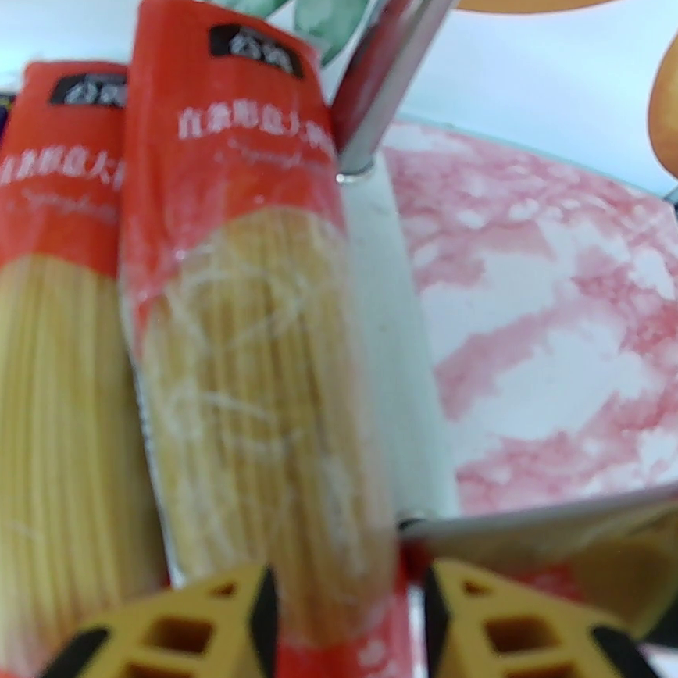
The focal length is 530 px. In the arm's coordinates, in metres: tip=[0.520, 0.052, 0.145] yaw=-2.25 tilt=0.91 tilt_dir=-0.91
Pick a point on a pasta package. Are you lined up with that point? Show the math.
Pasta package: at (55, 496)
Where the gripper would land if lowered straight down: (323, 585)
Error right in the picture ≈ -0.071 m
Error up in the picture ≈ 0.017 m
Picture right, in the arm's axes = (cos(yaw), sin(yaw)) = (cos(-2.25), sin(-2.25)) = (-0.628, -0.778)
Picture up, in the arm's axes = (-sin(yaw), cos(yaw)) = (0.778, -0.628)
Move = error right × picture right + error up × picture up = -0.071 × (-0.628, -0.778) + 0.017 × (0.778, -0.628) = (0.058, 0.045) m
New position = tip + move = (0.520, 0.052) + (0.058, 0.045) = (0.578, 0.097) m
Distance to move = √(0.058² + 0.045²) = 0.073 m
Lined up (within 0.02 m)? 0.073 ≥ 0.02, so no
